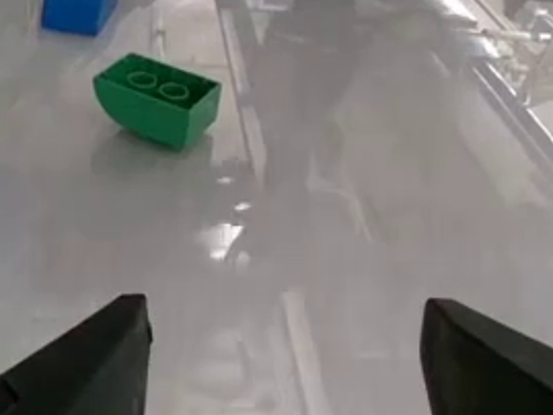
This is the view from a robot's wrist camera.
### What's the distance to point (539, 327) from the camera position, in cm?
Around 25.1 centimeters.

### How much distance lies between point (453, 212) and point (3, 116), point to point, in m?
Somewhere around 0.203 meters.

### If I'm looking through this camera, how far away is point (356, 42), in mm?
That's 423 millimeters.

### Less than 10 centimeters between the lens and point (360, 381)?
no

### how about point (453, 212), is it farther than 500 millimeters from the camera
no

